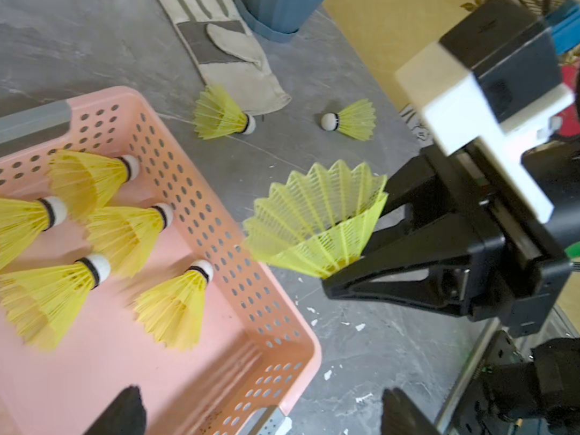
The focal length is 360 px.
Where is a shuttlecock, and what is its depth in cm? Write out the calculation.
Position in the image: (308, 226)
Opposite edges: (290, 268), (336, 161)
Apparent size = √((336 - 290)² + (268 - 161)²) = 116 px
Real size ≈ 5.8 cm
Distance = focal length · real size / apparent size = 360 · 5.8 / 116 = 18.0 cm
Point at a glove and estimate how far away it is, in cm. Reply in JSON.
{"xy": [226, 52], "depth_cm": 54.6}
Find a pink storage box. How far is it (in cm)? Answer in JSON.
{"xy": [219, 394], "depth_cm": 33.7}
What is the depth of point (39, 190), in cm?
33.8
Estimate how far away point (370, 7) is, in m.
0.766
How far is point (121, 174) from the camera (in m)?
0.353
